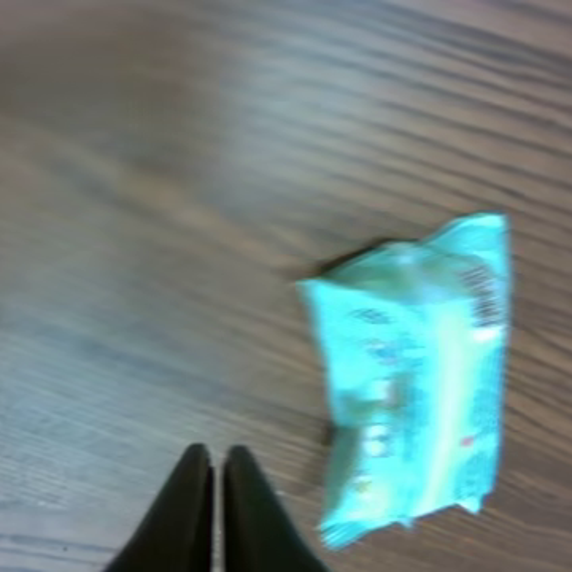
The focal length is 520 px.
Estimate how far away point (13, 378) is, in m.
0.214
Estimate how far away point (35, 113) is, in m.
0.182
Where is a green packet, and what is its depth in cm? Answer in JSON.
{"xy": [407, 307], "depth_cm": 19.2}
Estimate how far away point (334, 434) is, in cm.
23.4
